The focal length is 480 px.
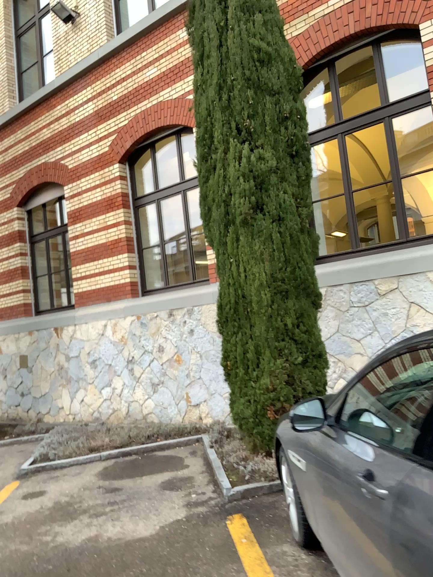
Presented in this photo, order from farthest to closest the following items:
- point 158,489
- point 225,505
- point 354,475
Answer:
1. point 158,489
2. point 225,505
3. point 354,475

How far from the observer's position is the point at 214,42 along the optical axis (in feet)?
15.6

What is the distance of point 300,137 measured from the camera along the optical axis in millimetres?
4688

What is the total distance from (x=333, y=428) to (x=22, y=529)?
3.07 metres

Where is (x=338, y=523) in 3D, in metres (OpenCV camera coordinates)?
(0.54, 1.05, 2.11)

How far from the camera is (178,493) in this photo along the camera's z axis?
4305 millimetres

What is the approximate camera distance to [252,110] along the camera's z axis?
458 cm

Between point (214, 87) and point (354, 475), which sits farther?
point (214, 87)

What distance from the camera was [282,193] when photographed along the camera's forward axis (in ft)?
14.8

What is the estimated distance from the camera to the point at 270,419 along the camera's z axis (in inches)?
173

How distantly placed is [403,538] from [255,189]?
348 centimetres

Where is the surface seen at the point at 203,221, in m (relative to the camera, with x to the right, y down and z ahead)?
(-0.12, -0.61, 4.77)

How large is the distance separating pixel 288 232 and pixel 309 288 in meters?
0.55

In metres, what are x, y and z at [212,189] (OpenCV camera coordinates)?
(-0.03, -0.91, 4.70)

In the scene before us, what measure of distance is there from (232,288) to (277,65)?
2199mm

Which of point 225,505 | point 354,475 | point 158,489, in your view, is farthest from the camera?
point 158,489

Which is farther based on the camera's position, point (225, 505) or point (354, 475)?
point (225, 505)

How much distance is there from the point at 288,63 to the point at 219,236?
72.5 inches

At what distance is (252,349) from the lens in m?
4.46

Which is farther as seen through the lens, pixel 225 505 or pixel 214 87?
pixel 214 87

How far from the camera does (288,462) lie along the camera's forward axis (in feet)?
9.53

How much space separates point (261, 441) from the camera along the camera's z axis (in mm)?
4484

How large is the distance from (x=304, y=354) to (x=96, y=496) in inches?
94.4
